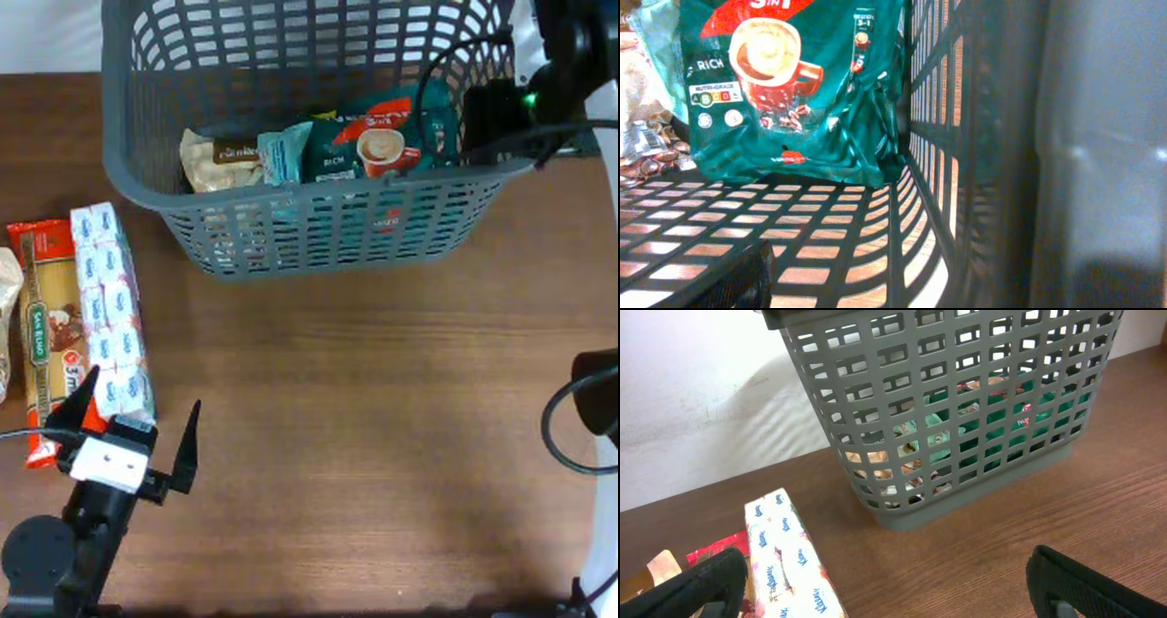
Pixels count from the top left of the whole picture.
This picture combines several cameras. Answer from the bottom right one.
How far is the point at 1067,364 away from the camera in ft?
1.025

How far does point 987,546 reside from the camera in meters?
0.307

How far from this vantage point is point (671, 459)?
1.762ft

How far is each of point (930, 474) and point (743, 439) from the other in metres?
0.434

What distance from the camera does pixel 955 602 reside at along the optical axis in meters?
0.259

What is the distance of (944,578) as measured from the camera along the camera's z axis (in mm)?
283

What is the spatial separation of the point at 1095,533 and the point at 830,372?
0.313m

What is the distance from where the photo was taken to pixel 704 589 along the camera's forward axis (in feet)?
0.237

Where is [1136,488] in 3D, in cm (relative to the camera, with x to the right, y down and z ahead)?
(29.6, 3.0, 33.7)

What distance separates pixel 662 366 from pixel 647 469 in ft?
0.674

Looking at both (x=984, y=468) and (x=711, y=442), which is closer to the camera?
(x=984, y=468)

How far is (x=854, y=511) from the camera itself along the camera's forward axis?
1.331 feet

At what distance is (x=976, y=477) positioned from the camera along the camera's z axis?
346mm

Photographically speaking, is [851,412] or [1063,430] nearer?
[851,412]

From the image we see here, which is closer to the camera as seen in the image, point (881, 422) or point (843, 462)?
point (881, 422)

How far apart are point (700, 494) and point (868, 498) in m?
0.417

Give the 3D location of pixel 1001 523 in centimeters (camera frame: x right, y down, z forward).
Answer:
(12.8, 7.0, 33.1)

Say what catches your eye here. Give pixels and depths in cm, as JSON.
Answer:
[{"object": "tissue pack", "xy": [787, 558], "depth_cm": 25.3}]
